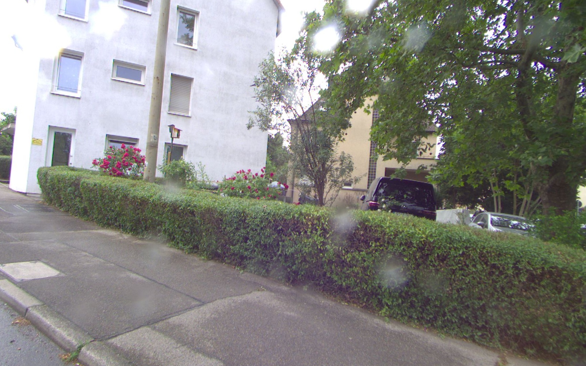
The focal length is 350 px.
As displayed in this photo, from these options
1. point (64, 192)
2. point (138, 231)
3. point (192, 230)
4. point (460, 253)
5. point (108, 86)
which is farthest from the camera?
point (108, 86)

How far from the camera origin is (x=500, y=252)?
3335 mm

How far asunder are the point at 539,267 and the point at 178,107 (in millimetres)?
13492

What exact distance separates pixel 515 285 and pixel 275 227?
281cm

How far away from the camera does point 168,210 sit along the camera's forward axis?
6080 millimetres

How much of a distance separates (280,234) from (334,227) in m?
0.99

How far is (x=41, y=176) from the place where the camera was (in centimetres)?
992

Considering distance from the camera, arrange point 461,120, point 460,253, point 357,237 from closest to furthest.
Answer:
1. point 460,253
2. point 357,237
3. point 461,120

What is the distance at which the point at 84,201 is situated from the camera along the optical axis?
26.4ft

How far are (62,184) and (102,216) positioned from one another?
210cm

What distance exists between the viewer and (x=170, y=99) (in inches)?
552

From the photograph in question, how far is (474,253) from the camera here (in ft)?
11.2

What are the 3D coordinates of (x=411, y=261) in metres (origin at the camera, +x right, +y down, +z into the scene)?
(1.27, 0.82, 3.78)

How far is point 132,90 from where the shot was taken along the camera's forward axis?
13.2m

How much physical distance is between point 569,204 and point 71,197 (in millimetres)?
11667

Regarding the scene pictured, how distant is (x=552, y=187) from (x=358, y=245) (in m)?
6.26

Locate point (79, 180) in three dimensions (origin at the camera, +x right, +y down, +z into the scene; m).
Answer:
(-5.26, -0.06, 8.30)

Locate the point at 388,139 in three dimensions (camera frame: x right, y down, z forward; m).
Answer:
(2.79, -1.23, 10.36)

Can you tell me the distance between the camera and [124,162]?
9.22 meters

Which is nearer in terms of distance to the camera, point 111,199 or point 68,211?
point 111,199

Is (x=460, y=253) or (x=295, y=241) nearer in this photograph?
(x=460, y=253)

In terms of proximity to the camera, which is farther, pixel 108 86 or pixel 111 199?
pixel 108 86

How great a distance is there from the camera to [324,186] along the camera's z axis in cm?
756
